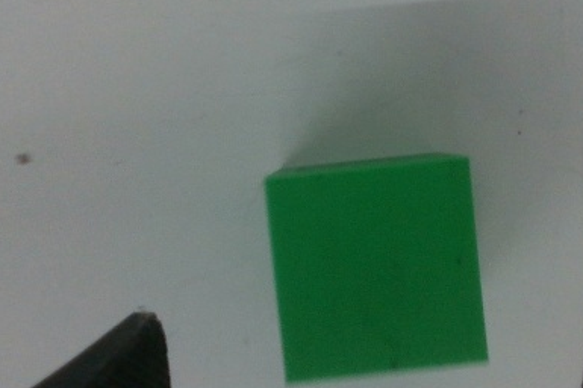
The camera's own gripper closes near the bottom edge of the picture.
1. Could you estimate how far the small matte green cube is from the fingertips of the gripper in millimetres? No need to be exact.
50 mm
